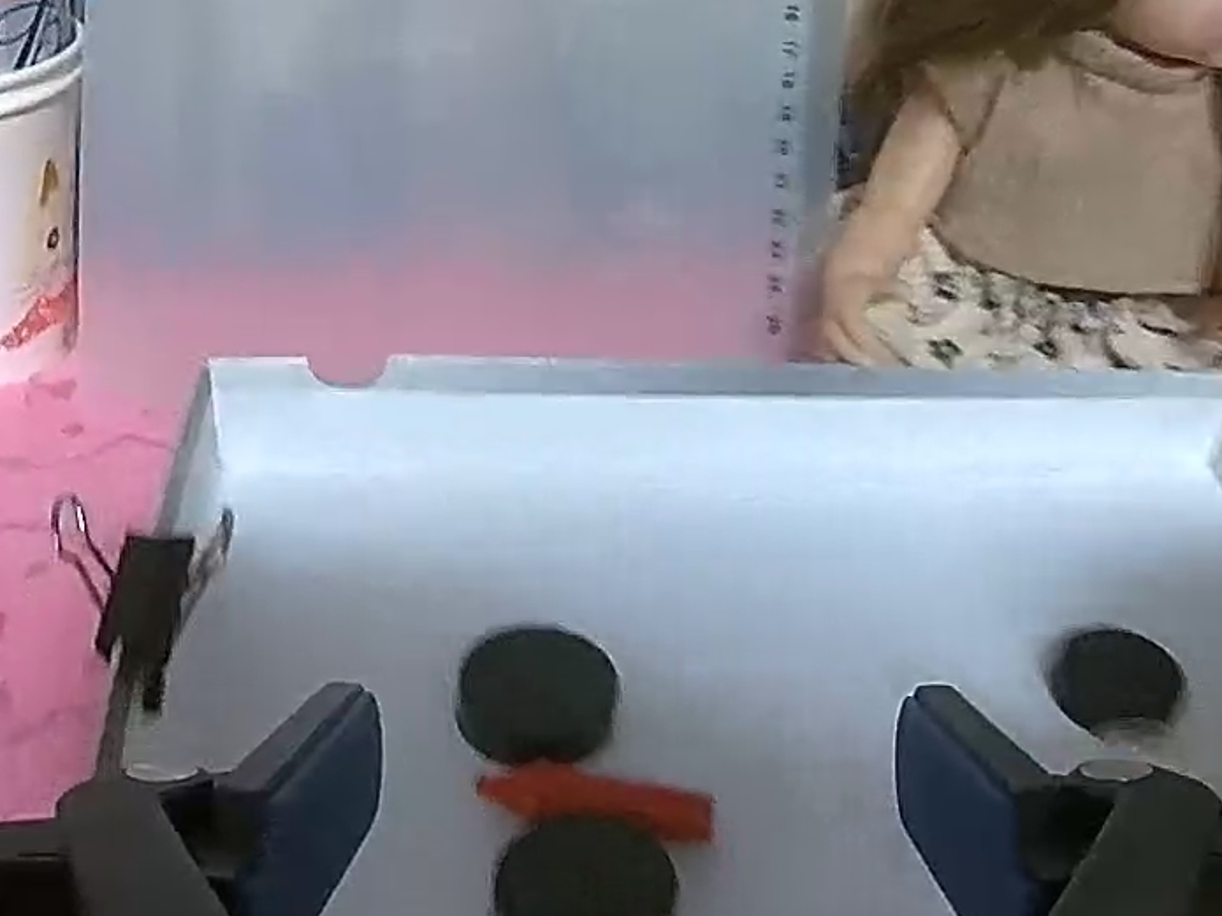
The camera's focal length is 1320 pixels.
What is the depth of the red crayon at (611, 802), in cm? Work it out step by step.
Actual span: about 4.5 cm
Opposite edges: (479, 781), (712, 818)
Span in pixels = sqrt((712 - 479)^2 + (818 - 781)^2) = 236 px
Depth = focal length * actual span / span in pixels = 1320 * 4.5 / 236 = 25.2 cm
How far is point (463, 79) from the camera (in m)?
0.366
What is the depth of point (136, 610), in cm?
23.7
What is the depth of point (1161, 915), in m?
0.076
